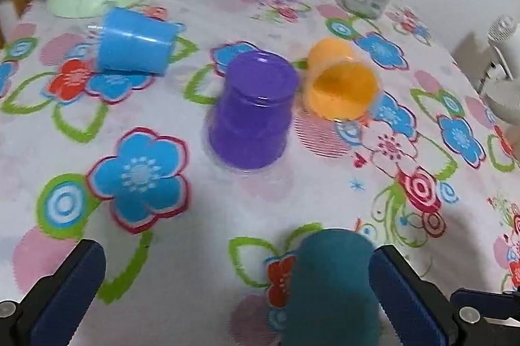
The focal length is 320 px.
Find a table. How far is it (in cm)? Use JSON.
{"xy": [180, 214], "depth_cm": 23.5}
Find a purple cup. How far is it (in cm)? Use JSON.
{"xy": [252, 111], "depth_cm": 21.4}
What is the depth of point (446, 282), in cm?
21.7
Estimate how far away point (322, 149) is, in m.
0.288
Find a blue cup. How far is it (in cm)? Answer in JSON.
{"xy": [136, 47], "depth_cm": 28.4}
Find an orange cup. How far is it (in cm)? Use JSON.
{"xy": [341, 85], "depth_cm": 32.2}
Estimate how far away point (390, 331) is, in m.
0.192
